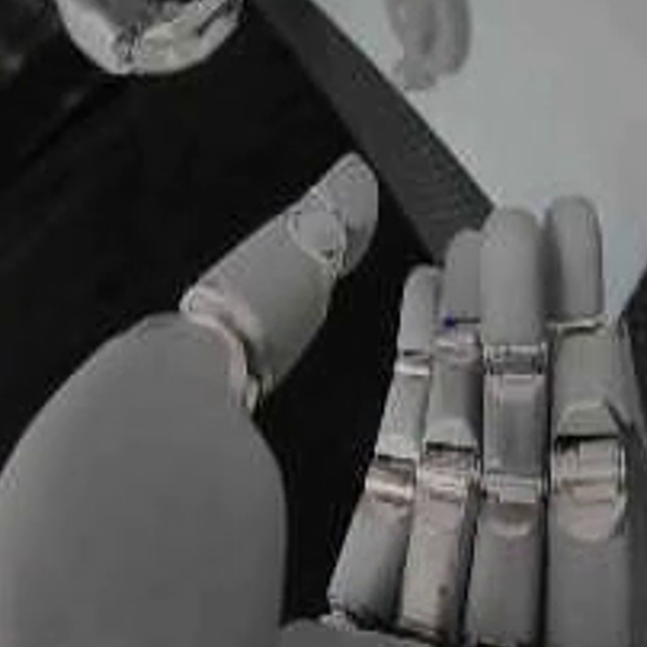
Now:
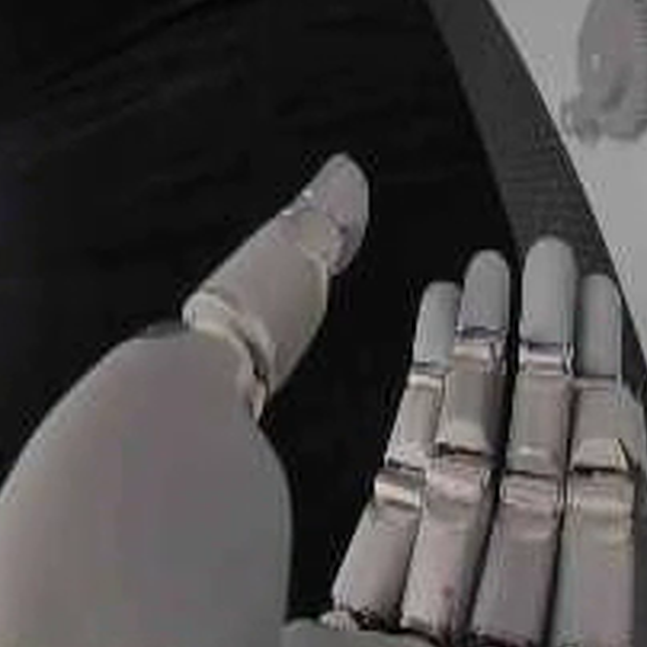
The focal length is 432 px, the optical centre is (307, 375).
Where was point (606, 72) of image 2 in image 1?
[414, 19]
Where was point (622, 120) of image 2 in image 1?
[444, 57]
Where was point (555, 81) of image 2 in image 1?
[382, 53]
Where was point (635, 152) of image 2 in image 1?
[463, 80]
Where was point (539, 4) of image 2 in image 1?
out of view
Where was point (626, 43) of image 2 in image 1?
out of view
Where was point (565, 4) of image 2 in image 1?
out of view
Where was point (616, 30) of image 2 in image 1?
out of view
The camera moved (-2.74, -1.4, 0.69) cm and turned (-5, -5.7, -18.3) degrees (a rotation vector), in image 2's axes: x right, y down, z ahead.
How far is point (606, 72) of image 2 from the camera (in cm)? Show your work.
In image 1: (414, 19)
Lens distortion: too large to triangulate
Depth by eye ≈ 15.6 cm
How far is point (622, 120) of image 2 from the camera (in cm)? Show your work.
In image 1: (444, 57)
Lens distortion: too large to triangulate
Depth by eye ≈ 16.0 cm
